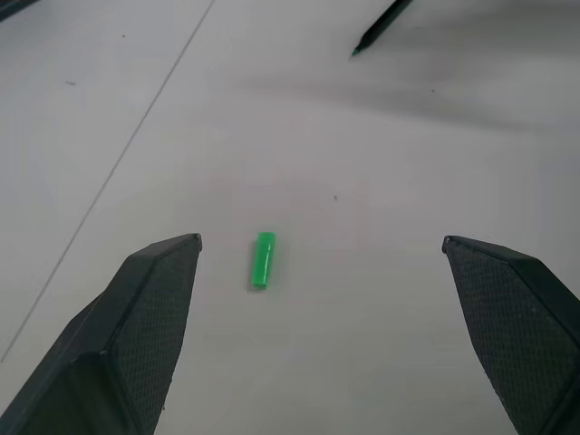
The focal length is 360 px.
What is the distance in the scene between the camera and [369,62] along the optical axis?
11.05 inches

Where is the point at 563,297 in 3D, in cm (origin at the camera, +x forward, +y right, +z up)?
(6.5, 5.0, -1.5)

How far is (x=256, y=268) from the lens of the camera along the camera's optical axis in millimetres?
200

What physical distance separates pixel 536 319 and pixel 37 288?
256mm

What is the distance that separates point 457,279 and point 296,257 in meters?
0.118

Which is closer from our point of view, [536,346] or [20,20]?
[536,346]

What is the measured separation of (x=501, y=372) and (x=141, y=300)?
0.248 feet

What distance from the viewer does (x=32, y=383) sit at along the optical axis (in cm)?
5.3

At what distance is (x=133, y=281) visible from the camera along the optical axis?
0.224 ft

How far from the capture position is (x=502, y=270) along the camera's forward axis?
76mm

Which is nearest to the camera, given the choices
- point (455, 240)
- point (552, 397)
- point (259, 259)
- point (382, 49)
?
point (552, 397)

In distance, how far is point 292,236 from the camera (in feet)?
0.701

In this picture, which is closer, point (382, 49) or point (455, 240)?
point (455, 240)

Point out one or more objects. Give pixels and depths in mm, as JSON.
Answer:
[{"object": "cap", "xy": [262, 260], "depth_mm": 202}]

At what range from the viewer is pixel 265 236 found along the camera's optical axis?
21.0cm

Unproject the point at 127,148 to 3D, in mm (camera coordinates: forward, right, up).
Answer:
(268, -122, 53)

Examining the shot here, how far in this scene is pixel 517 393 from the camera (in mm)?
71
